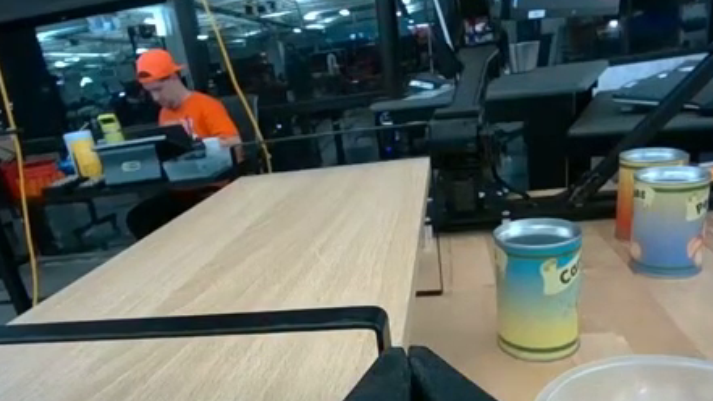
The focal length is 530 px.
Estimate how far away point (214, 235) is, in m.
0.355
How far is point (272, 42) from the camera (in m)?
3.329
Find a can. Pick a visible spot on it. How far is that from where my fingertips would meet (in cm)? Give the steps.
Where the fingertips would meet: at (402, 366), depth ≈ 11.0 cm
Can: at (537, 248), depth ≈ 38.7 cm
Ahead = object depth - fingertip depth = 38.7 - 11.0 = 27.7 cm
Right of the fingertips ≈ 12.6 cm
Down from the fingertips ≈ -3.9 cm
Straight-line distance = sqrt(ahead^2 + right^2 + down^2) = sqrt(27.7^2 + 12.6^2 + (-3.9)^2) = 30.7 cm
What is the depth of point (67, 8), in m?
3.092
